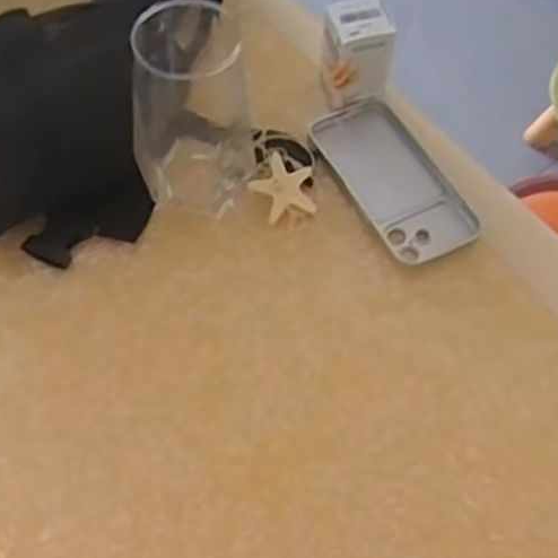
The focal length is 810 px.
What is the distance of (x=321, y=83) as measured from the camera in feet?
2.300

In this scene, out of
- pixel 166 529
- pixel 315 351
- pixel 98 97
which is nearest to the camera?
pixel 166 529

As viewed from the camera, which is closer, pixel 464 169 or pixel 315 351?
pixel 315 351

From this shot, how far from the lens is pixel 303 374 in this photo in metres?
0.553

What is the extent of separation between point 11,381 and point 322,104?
340 mm

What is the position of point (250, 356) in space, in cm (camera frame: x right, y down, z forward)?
(-2.0, 5.4, 56.1)

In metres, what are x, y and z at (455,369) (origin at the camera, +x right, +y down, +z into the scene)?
(0.121, 0.062, 0.554)

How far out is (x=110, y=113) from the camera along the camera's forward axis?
0.617 metres

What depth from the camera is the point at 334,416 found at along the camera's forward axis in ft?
1.758

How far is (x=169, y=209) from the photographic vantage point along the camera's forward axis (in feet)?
2.033

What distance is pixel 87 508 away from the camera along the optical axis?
1.653 feet

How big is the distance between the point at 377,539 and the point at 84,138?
0.362 m

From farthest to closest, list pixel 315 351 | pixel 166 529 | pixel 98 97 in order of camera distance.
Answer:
1. pixel 98 97
2. pixel 315 351
3. pixel 166 529

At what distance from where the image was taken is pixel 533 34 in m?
1.700

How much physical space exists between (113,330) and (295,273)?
0.140 meters

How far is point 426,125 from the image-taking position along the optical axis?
2.168 ft

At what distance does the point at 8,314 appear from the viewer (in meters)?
0.582

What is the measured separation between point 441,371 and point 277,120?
0.262 metres

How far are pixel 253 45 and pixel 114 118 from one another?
169mm

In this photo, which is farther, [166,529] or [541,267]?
[541,267]

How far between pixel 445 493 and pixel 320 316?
0.150 metres

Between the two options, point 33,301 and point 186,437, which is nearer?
point 186,437

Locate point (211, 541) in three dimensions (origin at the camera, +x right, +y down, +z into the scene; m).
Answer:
(-0.042, 0.163, 0.493)
